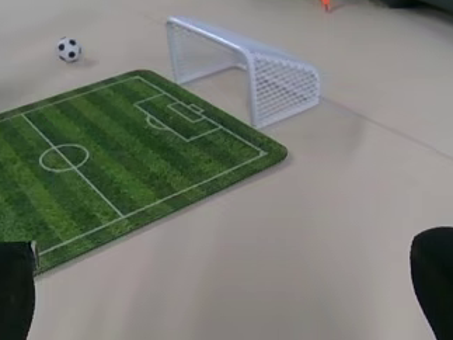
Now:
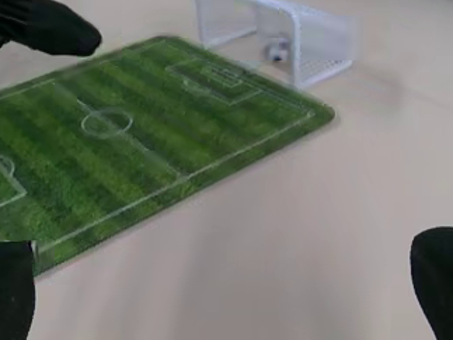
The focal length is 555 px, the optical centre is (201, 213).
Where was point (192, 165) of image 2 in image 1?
[135, 203]
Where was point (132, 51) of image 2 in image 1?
[106, 85]
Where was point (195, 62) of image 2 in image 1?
[162, 98]
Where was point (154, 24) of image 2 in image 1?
[134, 59]
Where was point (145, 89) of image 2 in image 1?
[108, 123]
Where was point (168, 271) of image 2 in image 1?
[91, 310]
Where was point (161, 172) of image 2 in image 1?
[103, 209]
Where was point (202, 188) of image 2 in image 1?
[138, 228]
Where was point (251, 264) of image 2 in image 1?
[173, 305]
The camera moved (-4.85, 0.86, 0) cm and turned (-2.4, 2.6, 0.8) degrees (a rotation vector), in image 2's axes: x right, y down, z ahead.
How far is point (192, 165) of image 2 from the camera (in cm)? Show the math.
Same point in image 1: (135, 203)
Lens distortion: small
Corrected for the turn = (135, 203) rotated by (2.4, -2.6, -0.8) degrees = (109, 181)
Disparity in x = 109 - 192 = -83 px
Pixels from centre = 109 - 201 = -92 px
Depth = (focal length × move right - pixels from centre × move ahead) / disparity = (555 × (-4.85) - (-92) × 0) / (-83) = (-2691.75 - 0) / (-83) = -2691.75 / (-83) = 32.4 cm
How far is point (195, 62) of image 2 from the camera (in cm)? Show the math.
Same point in image 1: (162, 98)
Lens distortion: small
Corrected for the turn = (162, 98) rotated by (2.4, -2.6, -0.8) degrees = (134, 74)
Disparity in x = 134 - 195 = -61 px
Pixels from centre = 134 - 201 = -67 px
Depth = (focal length × move right - pixels from centre × move ahead) / disparity = (555 × (-4.85) - (-67) × 0) / (-61) = (-2691.75 - 0) / (-61) = -2691.75 / (-61) = 44.1 cm
